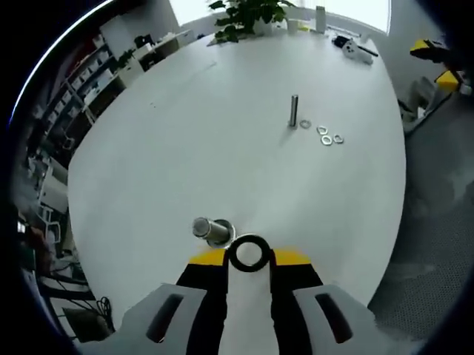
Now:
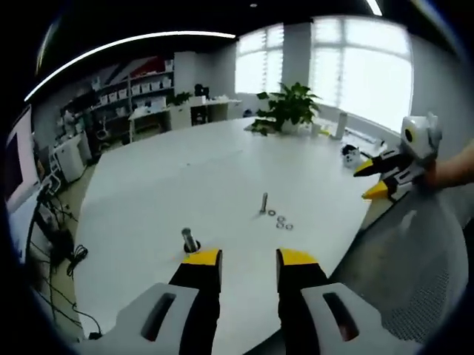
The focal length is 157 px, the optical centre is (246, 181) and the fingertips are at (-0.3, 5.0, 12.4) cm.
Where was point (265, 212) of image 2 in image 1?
[296, 126]
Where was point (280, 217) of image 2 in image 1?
[319, 129]
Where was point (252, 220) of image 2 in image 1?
[284, 141]
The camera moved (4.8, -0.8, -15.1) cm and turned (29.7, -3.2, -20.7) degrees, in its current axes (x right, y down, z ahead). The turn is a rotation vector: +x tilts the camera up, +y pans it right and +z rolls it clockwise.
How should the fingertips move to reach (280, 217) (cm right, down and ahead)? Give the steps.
Same point in image 1: (319, 129)
Lens distortion: too large to triangulate
Depth by eye ≈ 37.4 cm
Right of the camera ≈ 8.3 cm
Down from the camera ≈ 9.1 cm
Offset = (right, down, depth) - fingertips = (8.3, 9.1, 37.4) - (-0.3, 5.0, 12.4) = (8.6, 4.1, 25.0) cm
Between the fingers? no
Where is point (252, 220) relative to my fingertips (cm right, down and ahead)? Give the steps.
Same point in image 1: (284, 141)
Lens distortion: small
With the camera's turn undone = (284, 141) rotated by (-29.7, 3.2, 20.7) degrees = (292, 241)
Parallax in x = 292 - 252 = 40 px
Pixels from centre = 292 - 246 = 46 px
Depth = (focal length · move right - pixels from centre · move ahead) / parallax = (157 · 4.8 - 46 · (-15.1)) / 40 = (753.6 - (-694.6)) / 40 = 1448.2 / 40 = 36.2 cm
Right of the camera ≈ 1.5 cm
Down from the camera ≈ 9.2 cm
Offset = (right, down, depth) - fingertips = (1.5, 9.2, 36.2) - (-0.3, 5.0, 12.4) = (1.8, 4.2, 23.8) cm
Between the fingers? no
